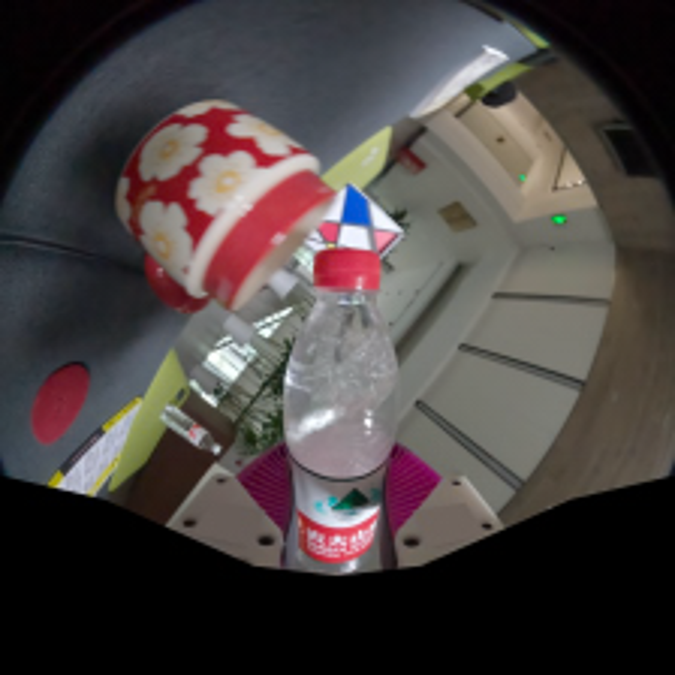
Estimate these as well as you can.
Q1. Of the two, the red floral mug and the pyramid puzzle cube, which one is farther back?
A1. The pyramid puzzle cube

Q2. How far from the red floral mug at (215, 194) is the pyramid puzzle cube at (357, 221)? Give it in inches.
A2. About 25.9 inches

